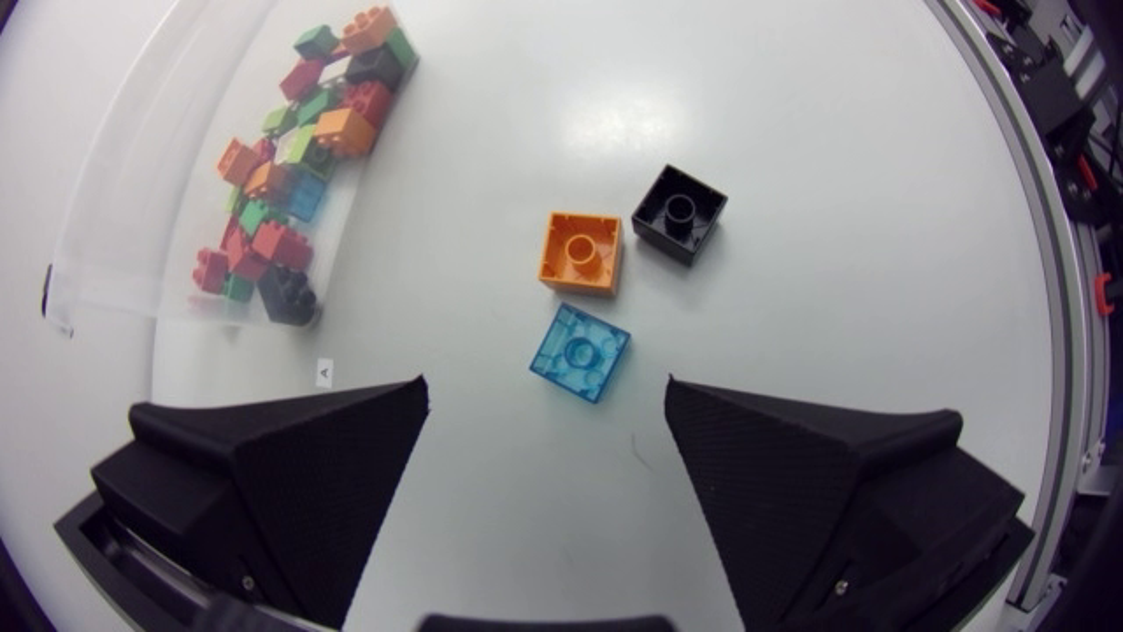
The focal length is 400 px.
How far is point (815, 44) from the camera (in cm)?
18.1
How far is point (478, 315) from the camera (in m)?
0.198
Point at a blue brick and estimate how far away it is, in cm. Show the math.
Location: (579, 351)
Edges: (561, 389), (596, 318)
Span in the image = √((596 − 561)² + (389 − 318)²) = 79 px
Actual span ≈ 3.3 cm
Depth = focal length × actual span / span in the image = 400 × 3.3 / 79 = 16.7 cm
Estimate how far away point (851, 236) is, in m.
0.155
